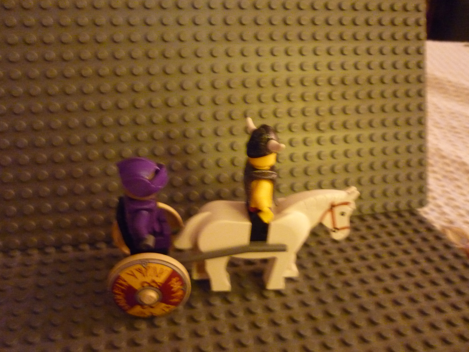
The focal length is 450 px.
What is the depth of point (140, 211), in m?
0.170
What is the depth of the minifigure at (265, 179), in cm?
18.2
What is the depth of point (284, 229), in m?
0.186
